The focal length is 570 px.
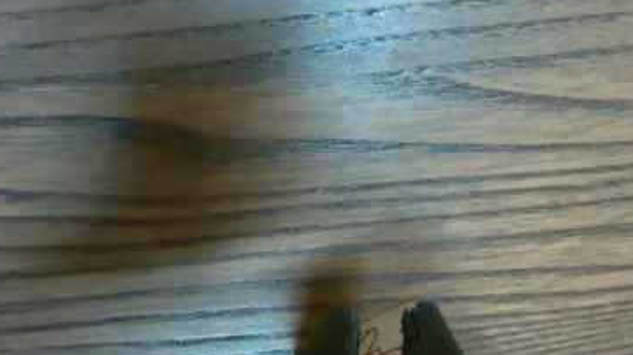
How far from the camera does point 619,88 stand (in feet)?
0.417

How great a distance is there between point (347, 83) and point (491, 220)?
0.046m

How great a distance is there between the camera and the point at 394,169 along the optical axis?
4.88 inches

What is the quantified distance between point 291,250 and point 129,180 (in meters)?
0.036

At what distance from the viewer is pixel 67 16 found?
0.110 metres

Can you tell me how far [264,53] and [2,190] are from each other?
0.056m

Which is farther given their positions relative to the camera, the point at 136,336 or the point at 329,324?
the point at 136,336

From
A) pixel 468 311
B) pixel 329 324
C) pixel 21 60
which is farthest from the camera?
pixel 468 311

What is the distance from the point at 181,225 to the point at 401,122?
1.99 inches

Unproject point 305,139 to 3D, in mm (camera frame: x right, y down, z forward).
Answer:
(-2, -8, 120)

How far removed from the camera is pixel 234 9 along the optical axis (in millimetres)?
113

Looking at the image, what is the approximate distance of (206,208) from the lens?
0.120 meters

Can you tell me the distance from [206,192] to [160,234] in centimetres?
1.2

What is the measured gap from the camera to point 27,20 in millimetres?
109

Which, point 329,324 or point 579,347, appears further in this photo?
point 579,347

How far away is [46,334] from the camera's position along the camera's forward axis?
0.399 feet

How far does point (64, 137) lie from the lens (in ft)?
0.375

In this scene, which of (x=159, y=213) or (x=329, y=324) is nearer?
(x=329, y=324)

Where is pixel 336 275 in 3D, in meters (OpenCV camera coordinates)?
(0.005, 0.021, 0.127)

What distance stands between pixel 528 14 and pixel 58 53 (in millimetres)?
97

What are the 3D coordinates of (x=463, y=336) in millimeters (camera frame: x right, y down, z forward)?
(35, 37, 134)

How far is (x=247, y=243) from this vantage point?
0.404ft

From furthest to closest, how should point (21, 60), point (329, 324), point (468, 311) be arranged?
point (468, 311) → point (21, 60) → point (329, 324)
